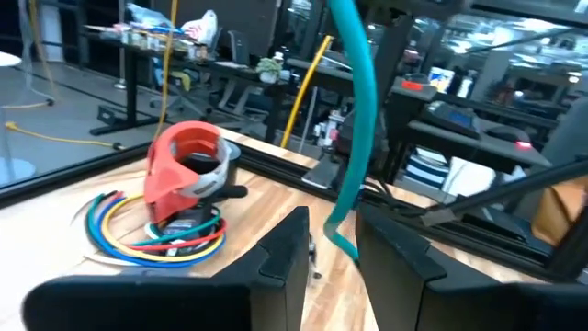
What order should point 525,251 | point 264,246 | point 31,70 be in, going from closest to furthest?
point 264,246 < point 525,251 < point 31,70

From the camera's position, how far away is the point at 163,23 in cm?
229.2

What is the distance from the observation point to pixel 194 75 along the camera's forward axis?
332.0 cm

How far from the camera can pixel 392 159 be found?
95.6 centimetres

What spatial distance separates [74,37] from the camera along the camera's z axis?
4076mm

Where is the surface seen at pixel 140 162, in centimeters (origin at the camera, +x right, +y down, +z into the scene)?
(-28.6, -1.2, 54.0)

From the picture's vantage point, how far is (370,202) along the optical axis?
56.1 centimetres

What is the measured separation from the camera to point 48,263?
302 mm

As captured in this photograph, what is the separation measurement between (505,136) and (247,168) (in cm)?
82.8

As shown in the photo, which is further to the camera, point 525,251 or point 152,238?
point 525,251

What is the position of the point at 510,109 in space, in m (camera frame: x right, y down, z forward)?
(2.179, -0.600, 3.000)

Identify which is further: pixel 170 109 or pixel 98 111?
pixel 170 109

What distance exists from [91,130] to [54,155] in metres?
0.566

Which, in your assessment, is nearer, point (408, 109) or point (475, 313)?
point (475, 313)

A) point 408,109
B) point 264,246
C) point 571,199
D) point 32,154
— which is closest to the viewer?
point 264,246

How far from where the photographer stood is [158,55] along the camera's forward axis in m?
2.039

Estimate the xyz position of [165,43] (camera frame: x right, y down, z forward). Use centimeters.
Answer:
(-88.9, -84.9, 200.5)

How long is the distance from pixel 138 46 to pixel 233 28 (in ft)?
5.165

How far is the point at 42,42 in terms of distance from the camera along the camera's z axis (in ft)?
12.788

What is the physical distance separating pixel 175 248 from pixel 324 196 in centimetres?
30.7

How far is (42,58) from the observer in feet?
12.231

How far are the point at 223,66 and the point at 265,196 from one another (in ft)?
5.618

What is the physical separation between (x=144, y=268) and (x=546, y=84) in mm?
3916
